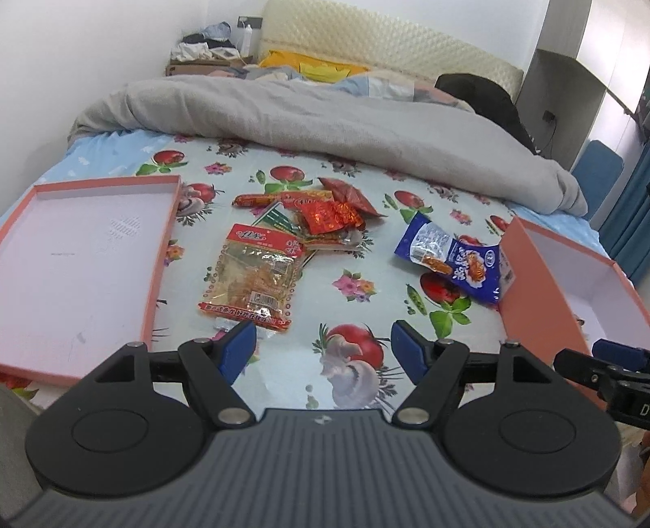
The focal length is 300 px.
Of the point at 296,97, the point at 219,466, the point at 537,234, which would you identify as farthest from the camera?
the point at 296,97

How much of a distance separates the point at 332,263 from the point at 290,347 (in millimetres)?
154

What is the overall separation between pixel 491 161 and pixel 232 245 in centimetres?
75.2

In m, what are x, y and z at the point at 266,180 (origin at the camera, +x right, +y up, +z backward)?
(-0.110, 0.139, -0.554)

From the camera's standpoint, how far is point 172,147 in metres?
0.59

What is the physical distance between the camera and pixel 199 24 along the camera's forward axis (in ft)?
5.00

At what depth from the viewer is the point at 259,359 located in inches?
11.33

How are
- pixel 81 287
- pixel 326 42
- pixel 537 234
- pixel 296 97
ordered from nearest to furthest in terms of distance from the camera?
pixel 81 287 → pixel 537 234 → pixel 296 97 → pixel 326 42

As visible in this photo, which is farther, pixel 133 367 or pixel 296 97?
pixel 296 97

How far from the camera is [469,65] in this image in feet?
5.25

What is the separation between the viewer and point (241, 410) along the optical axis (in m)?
0.06

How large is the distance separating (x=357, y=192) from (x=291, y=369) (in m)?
0.35

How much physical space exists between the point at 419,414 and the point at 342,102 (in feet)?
2.91

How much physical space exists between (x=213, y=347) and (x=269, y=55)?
77.06 inches

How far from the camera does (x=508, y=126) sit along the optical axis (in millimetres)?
1081

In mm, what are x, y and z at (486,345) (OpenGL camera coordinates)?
(223, -125, -363)

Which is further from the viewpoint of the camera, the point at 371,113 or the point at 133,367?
the point at 371,113

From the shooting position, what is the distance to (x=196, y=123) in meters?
0.62

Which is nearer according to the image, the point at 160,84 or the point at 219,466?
the point at 219,466

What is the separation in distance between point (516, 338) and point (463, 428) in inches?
15.73

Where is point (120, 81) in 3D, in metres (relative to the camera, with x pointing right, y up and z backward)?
(-0.980, 0.831, -1.028)

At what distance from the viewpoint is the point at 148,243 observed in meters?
0.36

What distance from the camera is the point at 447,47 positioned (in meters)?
1.55
